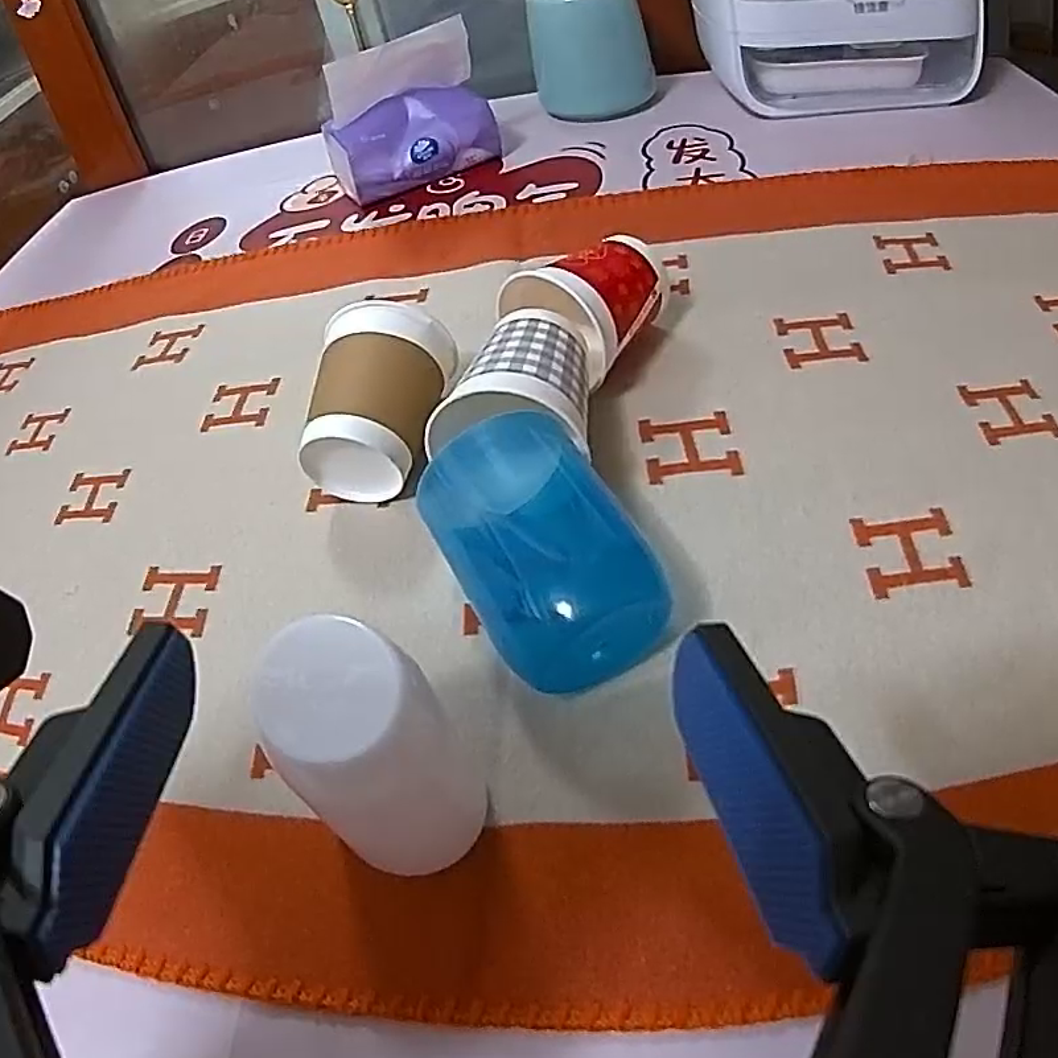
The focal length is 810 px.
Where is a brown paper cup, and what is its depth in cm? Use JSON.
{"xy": [390, 359], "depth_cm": 39.7}
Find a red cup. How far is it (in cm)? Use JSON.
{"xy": [610, 288], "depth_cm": 40.0}
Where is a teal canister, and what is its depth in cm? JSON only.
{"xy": [588, 42], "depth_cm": 64.6}
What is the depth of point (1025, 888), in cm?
6.1
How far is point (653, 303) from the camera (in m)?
0.423
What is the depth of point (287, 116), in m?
0.886
